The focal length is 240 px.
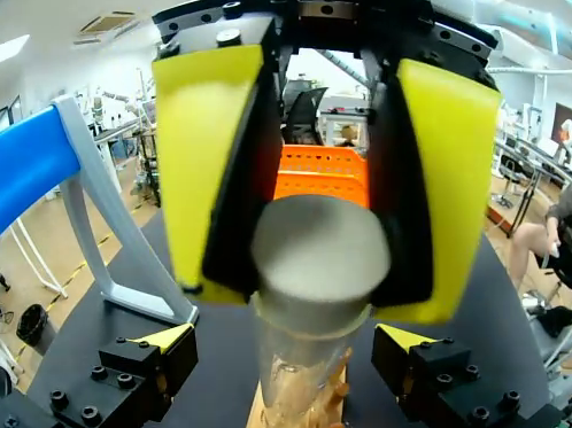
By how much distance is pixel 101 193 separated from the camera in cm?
16.4

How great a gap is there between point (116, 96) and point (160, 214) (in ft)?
7.901

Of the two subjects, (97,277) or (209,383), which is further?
(97,277)

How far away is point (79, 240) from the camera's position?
21.0 cm

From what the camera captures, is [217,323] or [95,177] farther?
[217,323]

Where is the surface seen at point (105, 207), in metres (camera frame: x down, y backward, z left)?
(-0.010, -0.169, 0.156)

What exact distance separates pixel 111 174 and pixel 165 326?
2.899 meters

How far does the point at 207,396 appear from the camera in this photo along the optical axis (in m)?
0.178

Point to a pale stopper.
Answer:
(319, 253)

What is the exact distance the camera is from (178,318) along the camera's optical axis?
243 mm

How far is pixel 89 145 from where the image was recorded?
0.491 feet

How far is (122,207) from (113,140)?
427.1 centimetres

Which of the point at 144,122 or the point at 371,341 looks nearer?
the point at 371,341

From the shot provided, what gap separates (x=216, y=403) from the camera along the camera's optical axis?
17.2 centimetres

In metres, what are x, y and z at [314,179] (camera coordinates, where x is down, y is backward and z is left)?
(-0.055, -0.383, -0.044)

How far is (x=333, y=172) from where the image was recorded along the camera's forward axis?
0.519 meters

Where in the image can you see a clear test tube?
(300, 382)

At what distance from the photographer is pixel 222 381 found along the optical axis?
0.633ft

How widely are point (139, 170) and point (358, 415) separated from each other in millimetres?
3114
